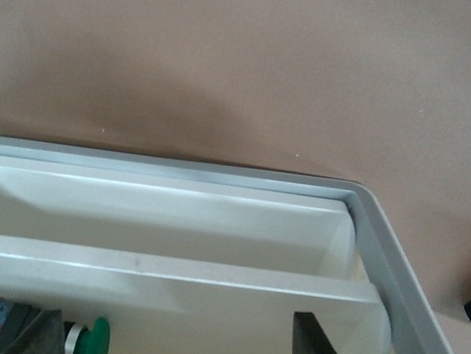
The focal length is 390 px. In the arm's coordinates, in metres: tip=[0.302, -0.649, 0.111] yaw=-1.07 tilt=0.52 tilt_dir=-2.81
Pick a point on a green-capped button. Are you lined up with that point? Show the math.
Green-capped button: at (85, 347)
Going straight down, the gripper lands at: (178, 333)
Error right in the image ~ -0.051 m
Error up in the image ~ -0.036 m
Image right, in the arm's axes = (cos(yaw), sin(yaw)) = (cos(-1.07), sin(-1.07)) = (0.480, -0.877)
Image up, in the arm's axes = (-sin(yaw), cos(yaw)) = (0.877, 0.480)
Move = error right * image right + error up * image up = -0.051 * (0.480, -0.877) + (-0.036) * (0.877, 0.480) = (-0.056, 0.027) m
Goal = tip + move = (0.302, -0.649) + (-0.056, 0.027) = (0.246, -0.622) m
Length of the move = sqrt((-0.056)**2 + 0.027**2) = 0.062 m
Lined up (within 0.02 m)? 0.062 >= 0.02, so no
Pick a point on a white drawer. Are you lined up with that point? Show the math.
White drawer: at (130, 273)
Going straight down, the gripper lands at: (178, 333)
Error right in the image ~ -0.027 m
Error up in the image ~ 0.005 m
Image right, in the arm's axes = (cos(yaw), sin(yaw)) = (cos(-1.07), sin(-1.07)) = (0.480, -0.877)
Image up, in the arm's axes = (-sin(yaw), cos(yaw)) = (0.877, 0.480)
Move = error right * image right + error up * image up = -0.027 * (0.480, -0.877) + 0.005 * (0.877, 0.480) = (-0.009, 0.026) m
Goal = tip + move = (0.302, -0.649) + (-0.009, 0.026) = (0.293, -0.623) m
Length of the move = sqrt((-0.009)**2 + 0.026**2) = 0.028 m
Lined up (within 0.02 m)? 0.028 >= 0.02, so no
